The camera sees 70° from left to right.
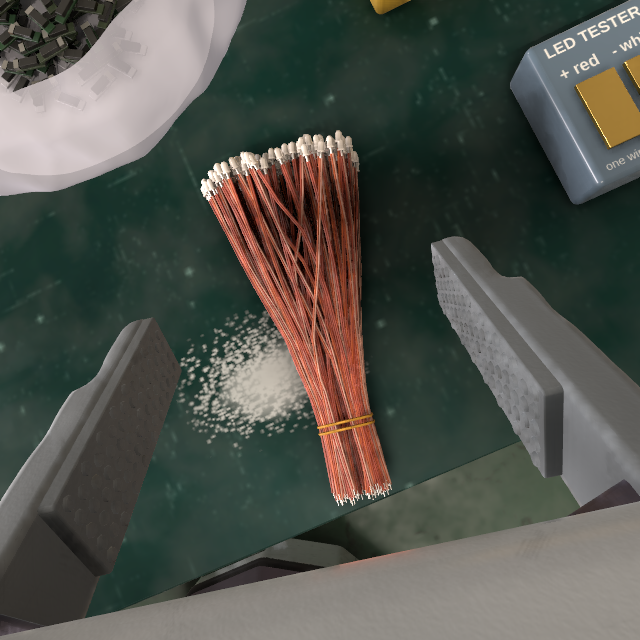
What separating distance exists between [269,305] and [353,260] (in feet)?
0.179

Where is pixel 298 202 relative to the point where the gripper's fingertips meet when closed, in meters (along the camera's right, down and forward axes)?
(-0.005, -0.059, 0.101)

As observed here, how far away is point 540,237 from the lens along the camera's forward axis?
279 mm

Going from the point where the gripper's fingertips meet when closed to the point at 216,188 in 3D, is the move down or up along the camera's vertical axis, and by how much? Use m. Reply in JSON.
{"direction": "up", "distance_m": 0.069}

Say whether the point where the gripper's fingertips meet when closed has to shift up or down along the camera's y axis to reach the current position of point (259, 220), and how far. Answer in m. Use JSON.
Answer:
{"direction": "up", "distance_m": 0.050}

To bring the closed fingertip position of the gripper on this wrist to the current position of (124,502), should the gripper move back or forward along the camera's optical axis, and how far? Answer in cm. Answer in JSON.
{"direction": "back", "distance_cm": 4.4}

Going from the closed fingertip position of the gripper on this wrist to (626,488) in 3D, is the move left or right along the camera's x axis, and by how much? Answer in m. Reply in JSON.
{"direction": "right", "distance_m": 0.048}

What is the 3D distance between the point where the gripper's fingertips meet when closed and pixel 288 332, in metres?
0.119

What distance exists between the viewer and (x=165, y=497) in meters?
0.291

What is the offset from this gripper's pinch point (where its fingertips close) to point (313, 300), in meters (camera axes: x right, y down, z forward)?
(0.003, -0.007, 0.112)

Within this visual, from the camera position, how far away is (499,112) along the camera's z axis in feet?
0.946

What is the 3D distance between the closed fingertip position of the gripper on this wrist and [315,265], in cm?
11.3

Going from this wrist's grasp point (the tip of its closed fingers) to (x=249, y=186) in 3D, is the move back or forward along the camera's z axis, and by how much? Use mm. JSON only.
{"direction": "forward", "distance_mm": 99}

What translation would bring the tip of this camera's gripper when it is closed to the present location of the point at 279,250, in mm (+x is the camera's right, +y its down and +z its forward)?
(-16, -34, 107)

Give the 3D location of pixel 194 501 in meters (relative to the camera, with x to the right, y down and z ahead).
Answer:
(-0.080, 0.116, 0.289)

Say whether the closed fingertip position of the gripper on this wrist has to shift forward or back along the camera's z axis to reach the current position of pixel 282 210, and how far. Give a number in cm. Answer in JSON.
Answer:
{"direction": "forward", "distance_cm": 11.0}

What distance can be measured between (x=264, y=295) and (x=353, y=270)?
0.174 feet

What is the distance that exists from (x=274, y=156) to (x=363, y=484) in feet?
0.627

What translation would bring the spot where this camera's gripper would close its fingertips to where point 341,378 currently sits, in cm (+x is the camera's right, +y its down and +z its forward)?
(1.9, 3.8, 11.7)

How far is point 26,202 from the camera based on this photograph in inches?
12.53
